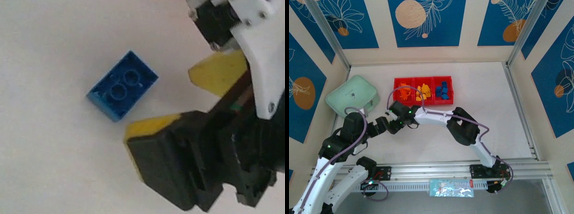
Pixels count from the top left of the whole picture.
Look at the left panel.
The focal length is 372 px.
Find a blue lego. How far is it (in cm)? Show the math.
Pixel: (121, 85)
Endpoints: (100, 110), (145, 64)
Apparent size = sqrt((145 - 100)^2 + (110 - 64)^2) = 64 px
Real size ≈ 5.1 cm
Depth = focal length * real size / apparent size = 372 * 5.1 / 64 = 29.6 cm
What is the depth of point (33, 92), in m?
0.28
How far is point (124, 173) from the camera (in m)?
0.30
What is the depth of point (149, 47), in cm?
32.7
